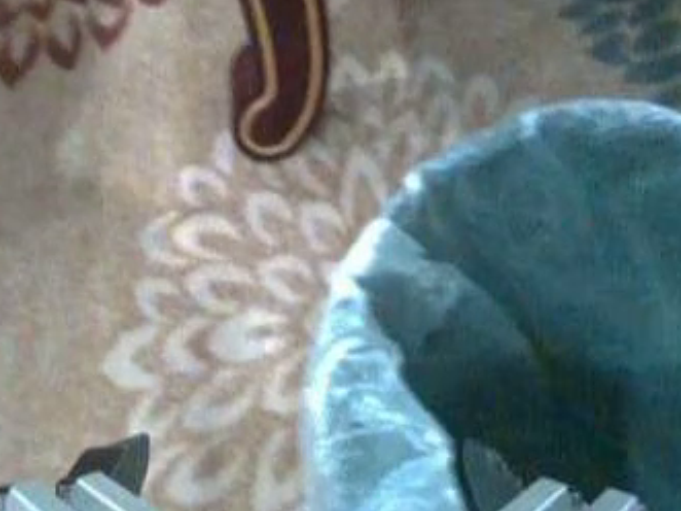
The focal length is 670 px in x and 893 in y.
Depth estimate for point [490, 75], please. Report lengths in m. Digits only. 0.714
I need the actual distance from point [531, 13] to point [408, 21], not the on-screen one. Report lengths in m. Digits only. 0.132
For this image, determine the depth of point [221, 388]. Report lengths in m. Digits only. 0.576
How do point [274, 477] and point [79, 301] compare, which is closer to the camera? point [274, 477]
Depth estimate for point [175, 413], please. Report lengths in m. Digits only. 0.563
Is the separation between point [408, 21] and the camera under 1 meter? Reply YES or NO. YES
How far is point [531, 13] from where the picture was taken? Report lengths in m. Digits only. 0.750
